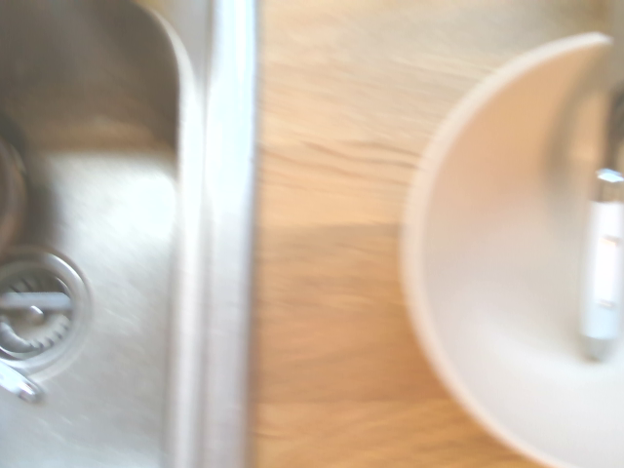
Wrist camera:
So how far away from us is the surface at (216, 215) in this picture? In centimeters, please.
33.0 cm.
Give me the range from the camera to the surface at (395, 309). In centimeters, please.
32.8 cm.
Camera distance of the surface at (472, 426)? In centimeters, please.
31.9 cm.
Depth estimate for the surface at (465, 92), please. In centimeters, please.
34.5 cm.
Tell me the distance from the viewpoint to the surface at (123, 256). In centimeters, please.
49.9 cm.
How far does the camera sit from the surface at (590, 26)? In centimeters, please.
35.2 cm.
